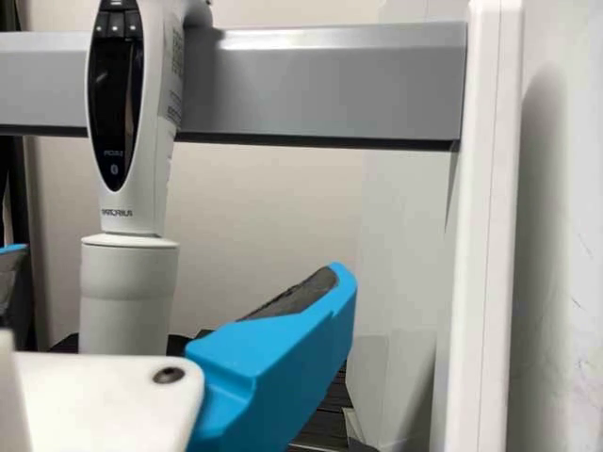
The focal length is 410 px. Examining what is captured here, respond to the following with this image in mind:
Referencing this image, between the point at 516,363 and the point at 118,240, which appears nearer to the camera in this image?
the point at 118,240

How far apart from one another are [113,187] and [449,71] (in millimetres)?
141

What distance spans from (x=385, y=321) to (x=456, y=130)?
23.1 cm

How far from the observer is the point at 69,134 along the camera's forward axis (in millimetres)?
207

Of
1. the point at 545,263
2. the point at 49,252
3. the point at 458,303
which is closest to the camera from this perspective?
the point at 458,303

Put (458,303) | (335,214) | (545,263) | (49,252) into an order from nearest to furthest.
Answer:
(458,303), (545,263), (335,214), (49,252)

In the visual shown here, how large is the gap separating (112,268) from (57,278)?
3.464ft

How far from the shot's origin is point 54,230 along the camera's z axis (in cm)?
102.7

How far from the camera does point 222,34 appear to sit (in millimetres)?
185

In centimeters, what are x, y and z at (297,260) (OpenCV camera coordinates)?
(-0.8, 7.3, 88.8)

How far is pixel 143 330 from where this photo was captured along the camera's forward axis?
0.165 m

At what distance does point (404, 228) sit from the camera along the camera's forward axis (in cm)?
31.6

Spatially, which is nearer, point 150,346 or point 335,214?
point 150,346

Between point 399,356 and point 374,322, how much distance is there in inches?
3.17

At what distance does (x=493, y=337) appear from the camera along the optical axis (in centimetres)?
14.8

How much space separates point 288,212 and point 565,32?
0.723m

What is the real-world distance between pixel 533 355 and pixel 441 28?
0.475 feet

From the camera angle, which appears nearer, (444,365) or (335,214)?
(444,365)

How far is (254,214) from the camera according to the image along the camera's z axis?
89.7 cm

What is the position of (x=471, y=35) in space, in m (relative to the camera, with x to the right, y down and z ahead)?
(0.067, -0.076, 0.164)

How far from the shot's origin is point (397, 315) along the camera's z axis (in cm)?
32.6

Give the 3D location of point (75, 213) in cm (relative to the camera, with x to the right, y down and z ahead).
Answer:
(-54.4, -3.3, 100.4)

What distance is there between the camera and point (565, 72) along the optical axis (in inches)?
6.67
